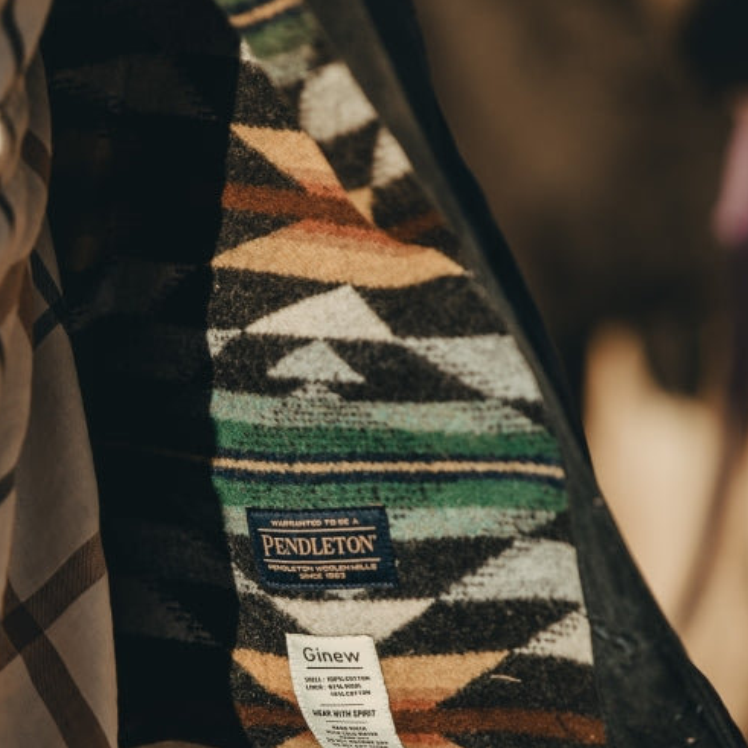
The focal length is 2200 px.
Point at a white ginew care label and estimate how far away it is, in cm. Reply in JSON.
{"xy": [346, 701], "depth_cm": 96.7}
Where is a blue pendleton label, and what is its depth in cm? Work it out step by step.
Location: (323, 549)
Endpoints: (253, 546), (393, 552)
Apparent size = √((393 - 253)² + (552 - 546)²) = 140 px
Actual size ≈ 6.0 cm
Depth = focal length · actual size / apparent size = 2200 · 6.0 / 140 = 94.3 cm
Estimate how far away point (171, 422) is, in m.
0.96
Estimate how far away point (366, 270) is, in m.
0.90
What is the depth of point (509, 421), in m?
0.89
